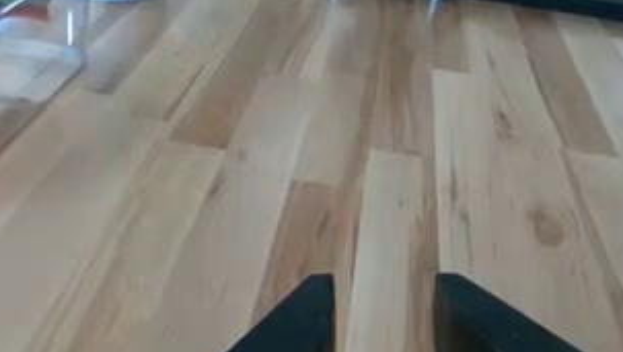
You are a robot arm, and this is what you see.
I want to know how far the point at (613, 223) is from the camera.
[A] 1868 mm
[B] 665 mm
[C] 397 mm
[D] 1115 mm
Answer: C
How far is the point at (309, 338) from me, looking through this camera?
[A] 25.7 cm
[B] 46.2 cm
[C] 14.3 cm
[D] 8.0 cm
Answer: D
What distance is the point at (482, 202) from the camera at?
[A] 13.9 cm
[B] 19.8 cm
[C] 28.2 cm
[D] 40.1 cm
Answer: D
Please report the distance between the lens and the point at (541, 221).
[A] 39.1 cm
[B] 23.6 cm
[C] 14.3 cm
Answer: A
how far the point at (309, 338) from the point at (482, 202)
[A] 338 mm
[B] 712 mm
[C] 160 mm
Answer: A
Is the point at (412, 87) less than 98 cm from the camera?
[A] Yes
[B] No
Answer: A
